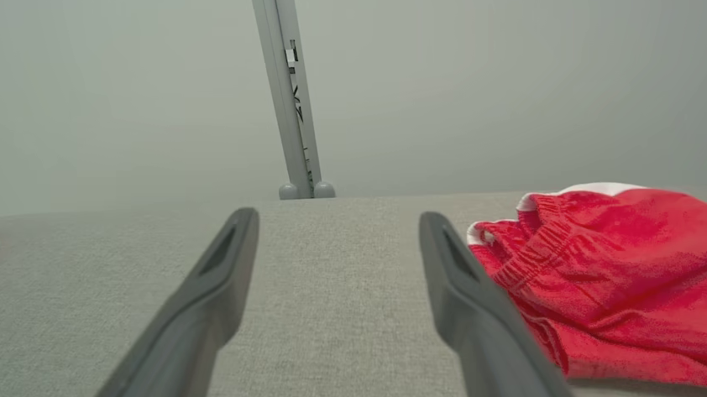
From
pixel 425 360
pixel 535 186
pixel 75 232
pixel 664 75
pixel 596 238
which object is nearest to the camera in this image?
pixel 425 360

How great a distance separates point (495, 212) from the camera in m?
0.395

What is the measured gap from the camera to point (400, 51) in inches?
25.70

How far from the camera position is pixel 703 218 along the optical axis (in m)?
0.273

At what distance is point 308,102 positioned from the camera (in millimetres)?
715

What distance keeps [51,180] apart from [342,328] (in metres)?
0.905

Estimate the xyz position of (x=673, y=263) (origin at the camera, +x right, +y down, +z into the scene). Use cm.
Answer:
(17.6, 3.6, 22.5)

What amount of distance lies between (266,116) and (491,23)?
1.308ft

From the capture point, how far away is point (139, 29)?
0.693 m

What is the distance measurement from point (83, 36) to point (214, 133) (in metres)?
0.283

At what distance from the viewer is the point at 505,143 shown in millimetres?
697

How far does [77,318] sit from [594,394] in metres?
0.350

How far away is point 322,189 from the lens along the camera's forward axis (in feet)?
2.582

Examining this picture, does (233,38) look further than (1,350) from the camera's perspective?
Yes

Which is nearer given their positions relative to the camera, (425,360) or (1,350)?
(425,360)

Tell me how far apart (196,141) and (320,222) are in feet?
1.570

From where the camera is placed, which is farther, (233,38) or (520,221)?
(233,38)

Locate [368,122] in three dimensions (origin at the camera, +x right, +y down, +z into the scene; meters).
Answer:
(0.025, -0.133, 0.716)

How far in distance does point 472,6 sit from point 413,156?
254 millimetres

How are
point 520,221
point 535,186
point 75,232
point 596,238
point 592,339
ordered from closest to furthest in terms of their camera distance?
1. point 592,339
2. point 596,238
3. point 520,221
4. point 75,232
5. point 535,186

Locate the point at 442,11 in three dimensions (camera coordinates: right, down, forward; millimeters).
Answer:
(133, -280, 615)

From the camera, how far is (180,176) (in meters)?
0.821

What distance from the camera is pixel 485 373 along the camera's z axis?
0.069 metres
